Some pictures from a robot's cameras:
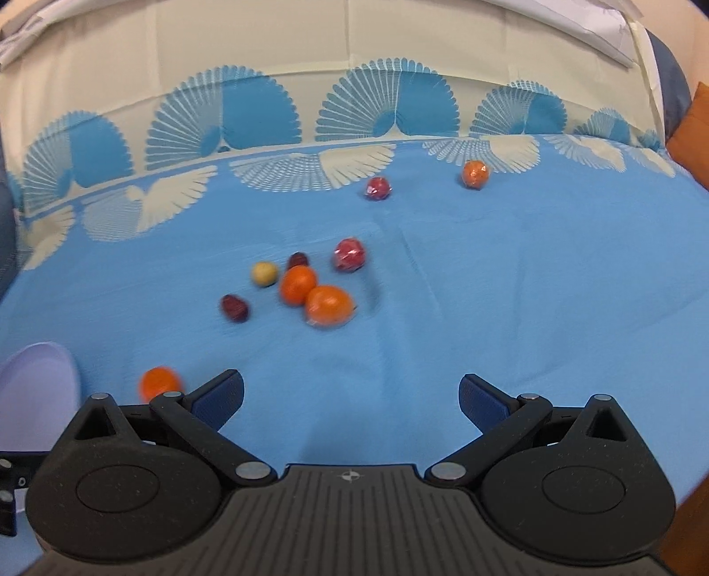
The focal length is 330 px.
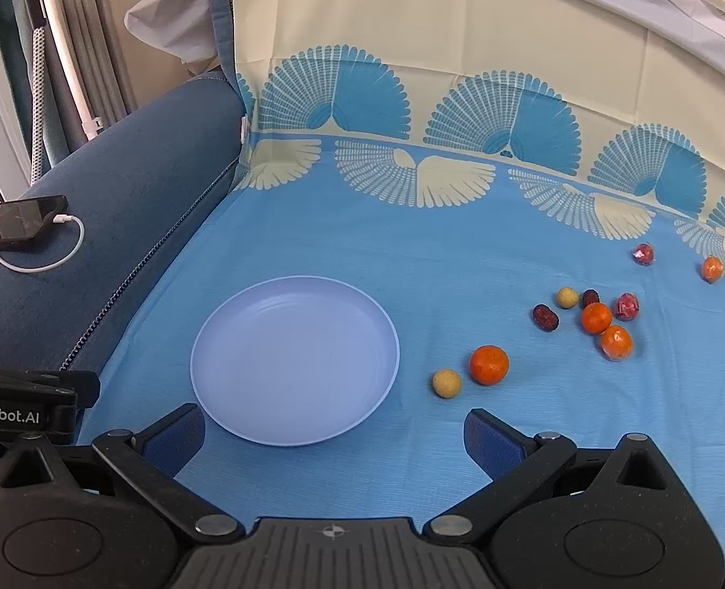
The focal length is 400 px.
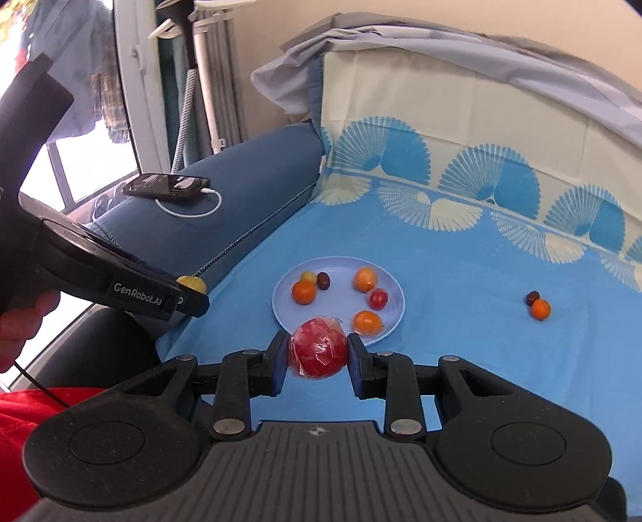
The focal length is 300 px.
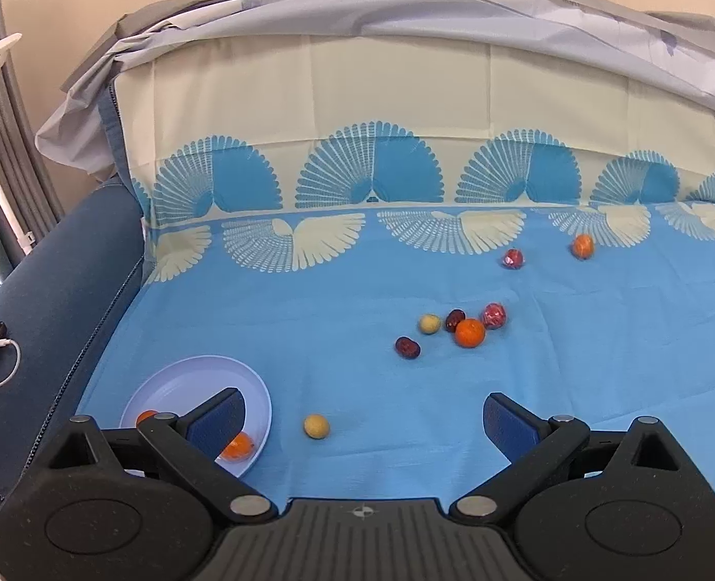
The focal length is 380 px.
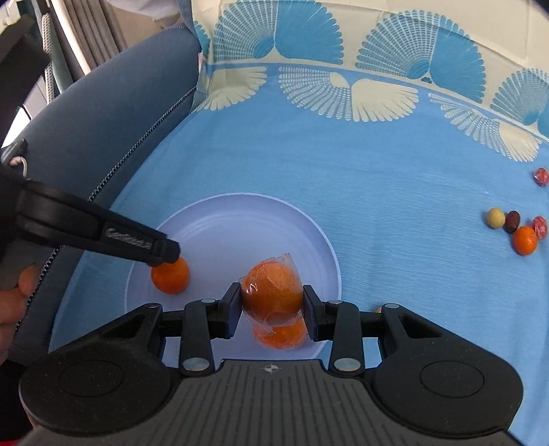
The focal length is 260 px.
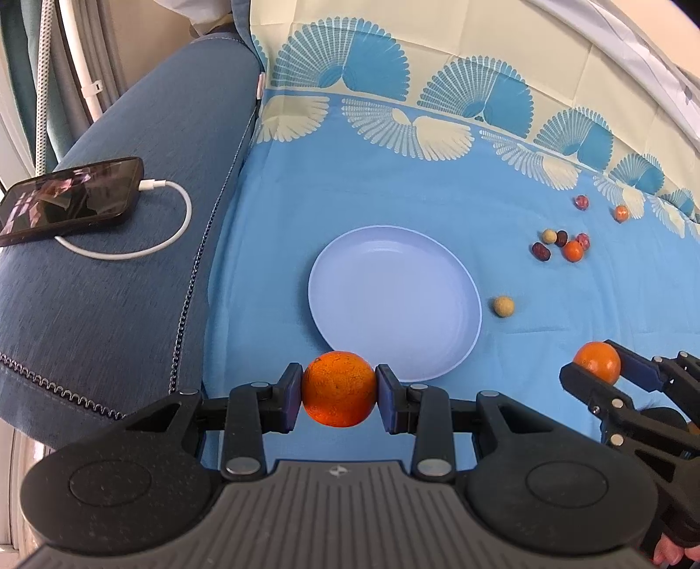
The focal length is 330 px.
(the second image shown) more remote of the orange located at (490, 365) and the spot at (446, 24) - the spot at (446, 24)
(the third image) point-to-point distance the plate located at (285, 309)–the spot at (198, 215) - 8.1 in
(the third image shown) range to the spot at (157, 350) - 15.5 in
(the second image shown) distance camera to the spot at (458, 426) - 13.3 in
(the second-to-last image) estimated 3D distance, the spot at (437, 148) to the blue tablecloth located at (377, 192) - 5.7 in
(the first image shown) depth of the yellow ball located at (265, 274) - 12.4 in
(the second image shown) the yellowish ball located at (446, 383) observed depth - 13.9 in
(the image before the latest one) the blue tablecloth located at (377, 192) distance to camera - 11.2 in
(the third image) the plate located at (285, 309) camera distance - 18.1 in
